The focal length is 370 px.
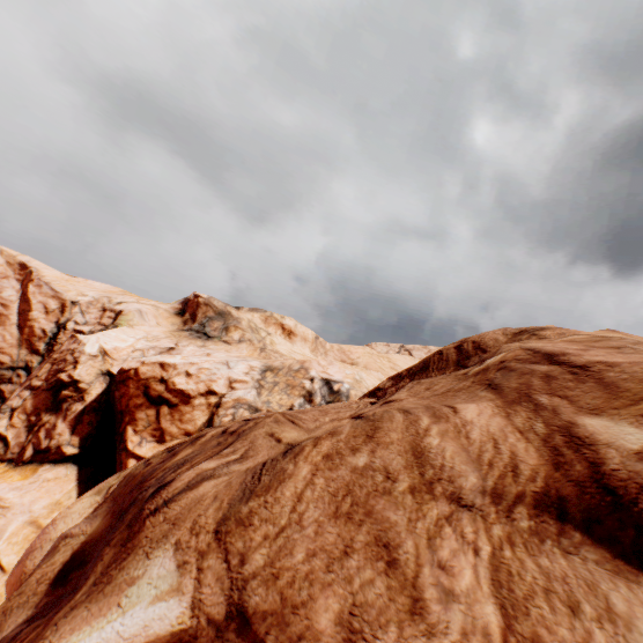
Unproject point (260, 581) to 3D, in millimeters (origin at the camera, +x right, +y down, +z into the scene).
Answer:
(-650, 2799, 3900)

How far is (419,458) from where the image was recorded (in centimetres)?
508

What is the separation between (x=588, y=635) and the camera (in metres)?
3.28

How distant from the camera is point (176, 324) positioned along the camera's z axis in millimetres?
37885

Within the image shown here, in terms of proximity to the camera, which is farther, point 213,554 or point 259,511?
point 259,511

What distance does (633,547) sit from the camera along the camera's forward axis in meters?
4.04

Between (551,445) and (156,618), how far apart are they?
5.27 meters

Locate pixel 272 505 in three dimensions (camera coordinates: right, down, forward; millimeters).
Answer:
(-628, 2380, 4685)

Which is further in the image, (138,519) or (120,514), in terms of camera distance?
(120,514)

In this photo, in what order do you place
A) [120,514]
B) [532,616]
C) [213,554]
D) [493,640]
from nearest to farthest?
[493,640] < [532,616] < [213,554] < [120,514]

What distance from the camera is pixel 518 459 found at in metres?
4.92

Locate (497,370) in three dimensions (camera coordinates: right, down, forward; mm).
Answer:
(3838, 1093, 7994)

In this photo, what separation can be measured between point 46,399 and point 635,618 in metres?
31.2

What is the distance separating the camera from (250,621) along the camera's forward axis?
3621 millimetres

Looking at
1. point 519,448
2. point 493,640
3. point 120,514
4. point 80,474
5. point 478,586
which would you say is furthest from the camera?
point 80,474

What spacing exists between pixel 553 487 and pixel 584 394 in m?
2.28

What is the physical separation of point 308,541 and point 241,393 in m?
21.2

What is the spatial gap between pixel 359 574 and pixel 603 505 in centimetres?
299

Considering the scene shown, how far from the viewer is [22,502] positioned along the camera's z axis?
2109 centimetres

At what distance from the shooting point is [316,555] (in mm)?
4026

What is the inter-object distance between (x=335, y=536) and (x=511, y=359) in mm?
5922

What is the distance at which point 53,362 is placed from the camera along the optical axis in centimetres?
2740

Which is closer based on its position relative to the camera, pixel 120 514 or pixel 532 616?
pixel 532 616
